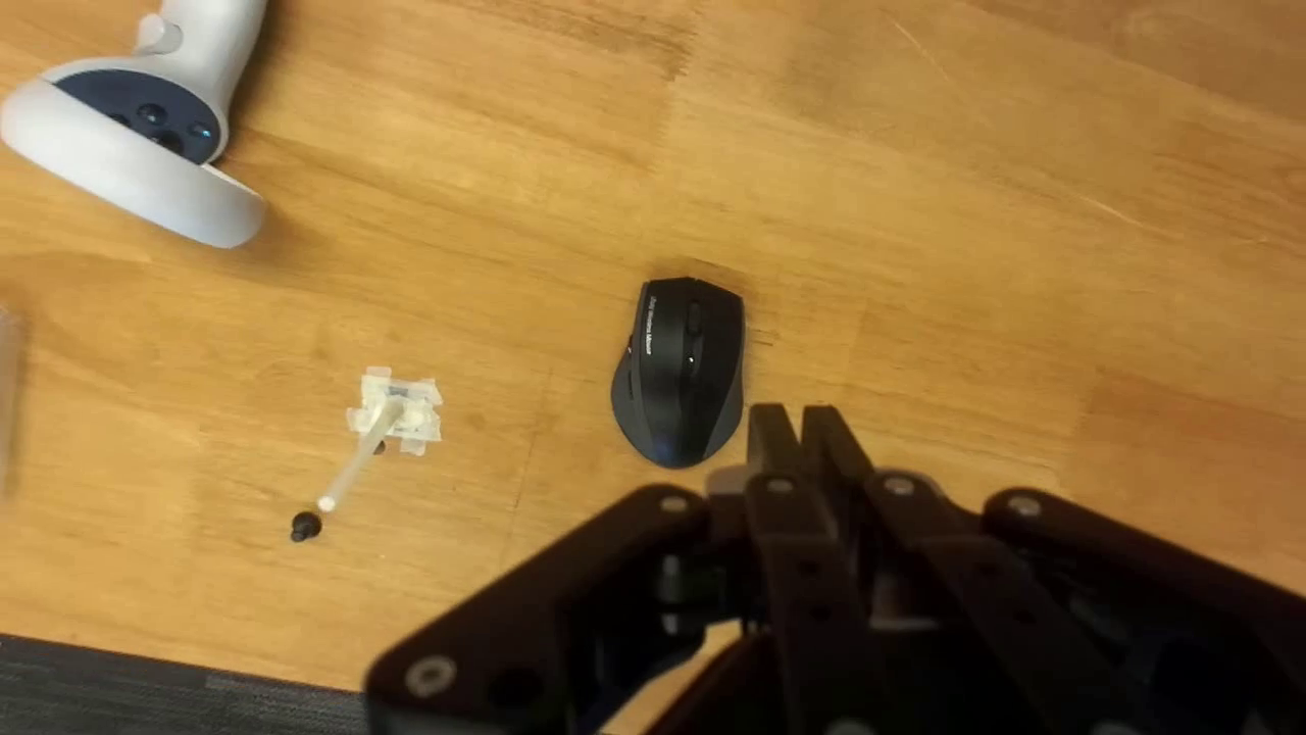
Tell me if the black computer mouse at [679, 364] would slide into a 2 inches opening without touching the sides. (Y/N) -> N
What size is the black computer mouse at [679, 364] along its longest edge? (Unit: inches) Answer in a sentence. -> The maximum extent of the black computer mouse at [679, 364] is roughly 4.0 inches.
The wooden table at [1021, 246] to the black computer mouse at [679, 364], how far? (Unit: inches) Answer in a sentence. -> Between the wooden table at [1021, 246] and the black computer mouse at [679, 364], the distance is 7.9 inches.
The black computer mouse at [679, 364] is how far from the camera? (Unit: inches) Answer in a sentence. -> Measured from the camera, the black computer mouse at [679, 364] is 14.9 inches away.
